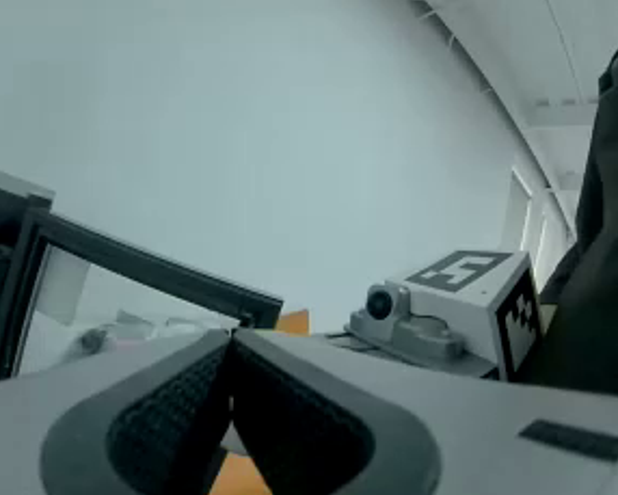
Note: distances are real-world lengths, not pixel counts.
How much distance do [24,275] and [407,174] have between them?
1827mm

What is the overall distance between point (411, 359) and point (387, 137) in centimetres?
165.9

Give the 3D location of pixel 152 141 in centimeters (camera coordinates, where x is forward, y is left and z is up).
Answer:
(91.2, 49.2, 32.7)

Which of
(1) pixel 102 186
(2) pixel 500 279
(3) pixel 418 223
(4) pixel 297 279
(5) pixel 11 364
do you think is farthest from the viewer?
(3) pixel 418 223

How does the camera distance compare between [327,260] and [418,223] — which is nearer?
[327,260]

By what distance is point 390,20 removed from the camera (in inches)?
61.39

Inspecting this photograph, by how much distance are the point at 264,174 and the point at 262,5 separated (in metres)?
0.688

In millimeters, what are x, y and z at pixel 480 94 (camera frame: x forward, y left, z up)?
(2405, -1441, 1145)

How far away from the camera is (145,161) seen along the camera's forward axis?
916 millimetres

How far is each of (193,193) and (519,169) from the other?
3406 millimetres

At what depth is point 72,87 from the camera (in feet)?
2.318

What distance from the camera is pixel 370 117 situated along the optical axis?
1.561 meters

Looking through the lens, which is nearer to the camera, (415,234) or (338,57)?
(338,57)

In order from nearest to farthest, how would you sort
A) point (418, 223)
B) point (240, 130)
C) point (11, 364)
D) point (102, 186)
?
point (11, 364)
point (102, 186)
point (240, 130)
point (418, 223)

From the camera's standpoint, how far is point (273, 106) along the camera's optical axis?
118.3cm

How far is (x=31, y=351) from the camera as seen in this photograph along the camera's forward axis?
1.327ft

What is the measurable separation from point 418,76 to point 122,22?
166.8 cm

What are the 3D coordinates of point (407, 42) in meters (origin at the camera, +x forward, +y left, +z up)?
(1.684, -0.632, 1.149)

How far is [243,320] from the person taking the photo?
42.0 centimetres

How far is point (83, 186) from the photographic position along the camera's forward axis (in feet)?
2.649

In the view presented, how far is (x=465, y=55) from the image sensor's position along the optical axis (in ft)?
7.155

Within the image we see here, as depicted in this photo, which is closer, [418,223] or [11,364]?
[11,364]

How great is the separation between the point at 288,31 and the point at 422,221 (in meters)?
1.370
